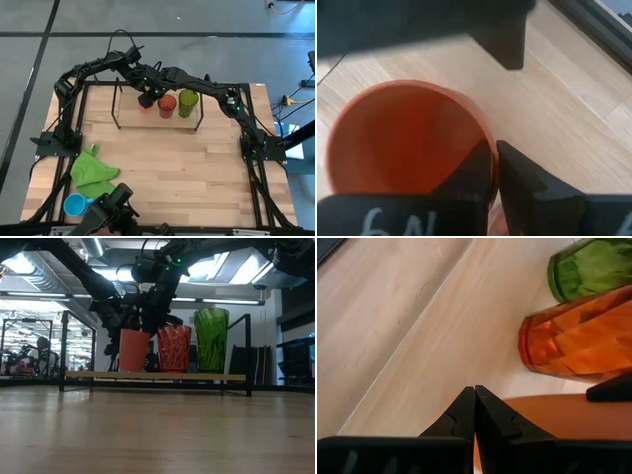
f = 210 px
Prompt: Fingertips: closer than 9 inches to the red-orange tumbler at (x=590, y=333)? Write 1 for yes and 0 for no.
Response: 1

